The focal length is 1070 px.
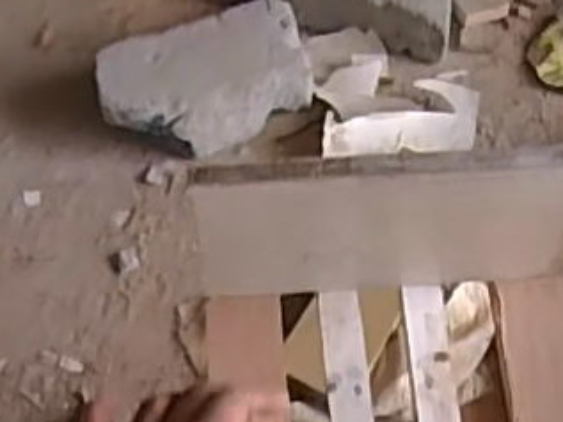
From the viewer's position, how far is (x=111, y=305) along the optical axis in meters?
0.990

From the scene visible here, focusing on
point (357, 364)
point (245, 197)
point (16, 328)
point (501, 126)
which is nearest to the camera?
point (245, 197)

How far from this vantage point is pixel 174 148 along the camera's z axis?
106.4cm

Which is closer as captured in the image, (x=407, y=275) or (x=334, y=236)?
(x=334, y=236)

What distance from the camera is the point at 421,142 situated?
1042 mm

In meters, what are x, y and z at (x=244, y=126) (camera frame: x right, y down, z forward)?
(-0.036, -0.082, 1.051)

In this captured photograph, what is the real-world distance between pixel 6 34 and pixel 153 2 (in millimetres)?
158

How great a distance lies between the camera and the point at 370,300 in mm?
926

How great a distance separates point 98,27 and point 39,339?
0.361 meters

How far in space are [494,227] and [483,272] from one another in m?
0.054

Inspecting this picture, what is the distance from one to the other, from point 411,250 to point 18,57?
0.576 metres

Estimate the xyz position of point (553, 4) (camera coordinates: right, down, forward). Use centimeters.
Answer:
(29.4, -22.4, 114.8)

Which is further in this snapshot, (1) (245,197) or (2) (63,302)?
(2) (63,302)

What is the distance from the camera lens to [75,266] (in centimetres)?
101.0

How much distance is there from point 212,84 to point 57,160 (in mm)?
177

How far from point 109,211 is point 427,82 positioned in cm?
34.0

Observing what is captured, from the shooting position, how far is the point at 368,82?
1095mm

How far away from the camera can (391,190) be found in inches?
24.80

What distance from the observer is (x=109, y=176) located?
1059 mm

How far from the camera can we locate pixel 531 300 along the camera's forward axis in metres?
0.726

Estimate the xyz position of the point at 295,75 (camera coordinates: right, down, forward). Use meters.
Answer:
(0.014, -0.133, 1.056)

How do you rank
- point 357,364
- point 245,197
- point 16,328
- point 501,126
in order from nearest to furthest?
1. point 245,197
2. point 357,364
3. point 16,328
4. point 501,126

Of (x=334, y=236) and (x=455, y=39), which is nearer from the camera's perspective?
(x=334, y=236)
